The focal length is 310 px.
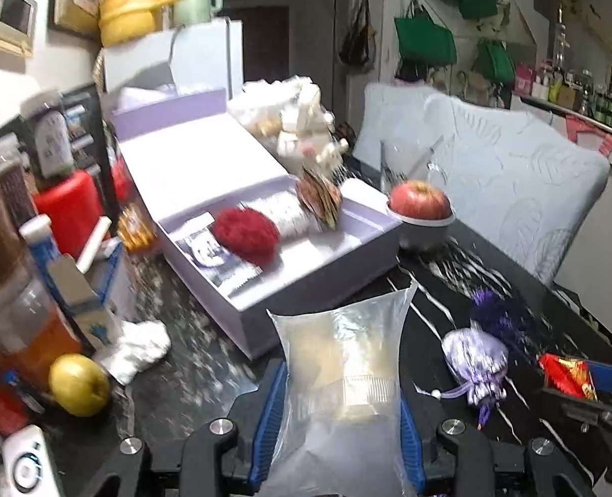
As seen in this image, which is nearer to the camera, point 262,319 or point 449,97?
point 262,319

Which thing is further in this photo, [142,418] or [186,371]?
[186,371]

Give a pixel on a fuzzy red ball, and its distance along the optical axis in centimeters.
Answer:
[245,236], 34.3 centimeters

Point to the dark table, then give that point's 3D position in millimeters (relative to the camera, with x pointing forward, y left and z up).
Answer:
[195, 365], at (253, 103, -103)

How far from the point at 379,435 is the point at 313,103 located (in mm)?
501

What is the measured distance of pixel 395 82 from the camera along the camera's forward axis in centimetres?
182.4

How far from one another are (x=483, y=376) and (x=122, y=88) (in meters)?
0.817

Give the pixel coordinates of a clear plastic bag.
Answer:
(343, 390)

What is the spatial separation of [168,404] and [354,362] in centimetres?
20.2

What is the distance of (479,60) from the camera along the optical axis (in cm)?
186.3

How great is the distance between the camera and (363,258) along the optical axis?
1.052 feet

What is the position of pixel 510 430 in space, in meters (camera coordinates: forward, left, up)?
(0.176, -0.164, -0.143)

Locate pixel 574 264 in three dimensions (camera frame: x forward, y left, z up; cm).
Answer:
(118.4, -141.4, -3.0)

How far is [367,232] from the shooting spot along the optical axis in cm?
39.9

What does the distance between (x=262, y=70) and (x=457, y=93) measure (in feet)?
7.942

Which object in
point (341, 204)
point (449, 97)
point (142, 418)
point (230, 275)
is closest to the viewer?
point (142, 418)

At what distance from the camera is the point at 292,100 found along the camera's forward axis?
590 millimetres

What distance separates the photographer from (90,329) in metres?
0.239

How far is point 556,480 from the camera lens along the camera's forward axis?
0.039 metres

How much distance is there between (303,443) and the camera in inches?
3.29

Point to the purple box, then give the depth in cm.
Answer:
(315, 280), 28.1 cm
